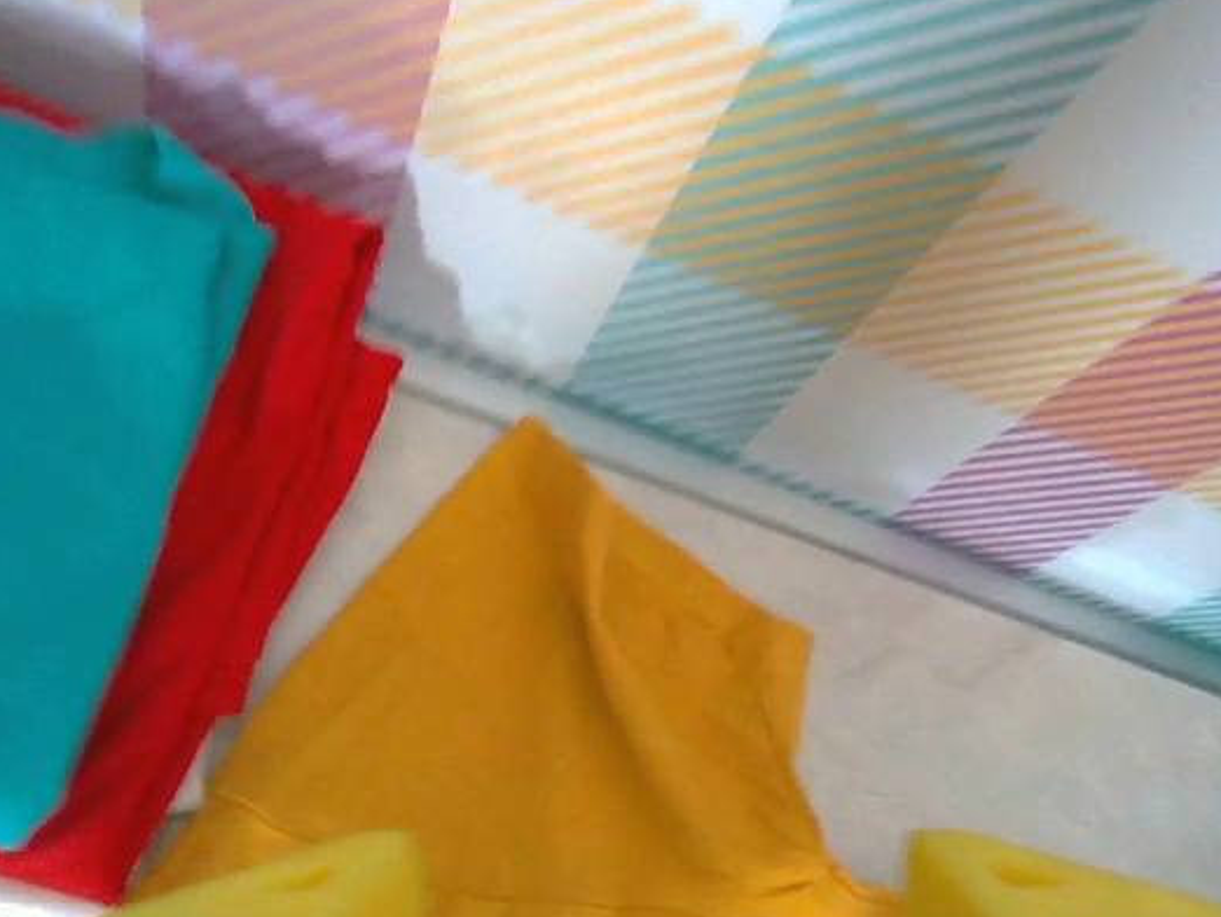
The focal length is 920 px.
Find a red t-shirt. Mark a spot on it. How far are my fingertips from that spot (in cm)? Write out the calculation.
Where the fingertips would meet: at (658, 879), depth ≈ 9.3 cm
Red t-shirt: at (302, 394), depth ≈ 29.3 cm
Ahead = object depth - fingertip depth = 29.3 - 9.3 = 20.0 cm
Right of the fingertips ≈ -11.2 cm
Down from the fingertips ≈ -7.9 cm
Distance = √(ahead² + right² + down²) = √(20.0² + (-11.2)² + (-7.9)²) = 24.2 cm
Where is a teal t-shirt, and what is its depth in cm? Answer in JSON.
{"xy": [90, 265], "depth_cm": 25.6}
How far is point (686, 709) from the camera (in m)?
0.345
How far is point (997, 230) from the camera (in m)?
0.311
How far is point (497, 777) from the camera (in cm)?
30.6
